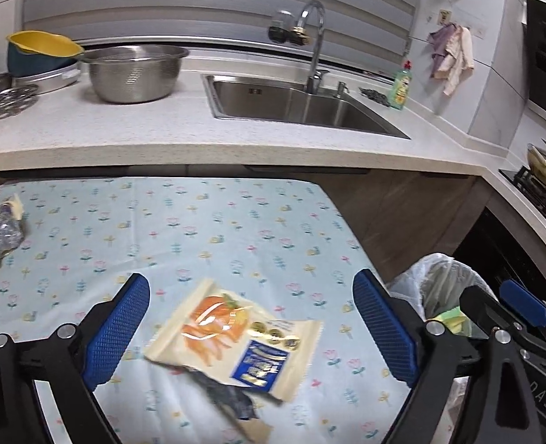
> So how far away from us is pixel <461, 219> in this picture?
a) 916 mm
b) 214 mm
c) 443 mm
d) 104 mm
a
> Does the camera see pixel <278, 274> at a greater distance than pixel <298, 330>?
a) No
b) Yes
b
> How much farther away does pixel <382, 61> sit than pixel <72, 205>?
a) 696 mm
b) 1102 mm
a
> distance from camera to pixel <324, 49>?
a) 941 mm
b) 1640 mm
a
> Need depth of pixel <344, 111> from the camera.
a) 936 mm
b) 447 mm
a
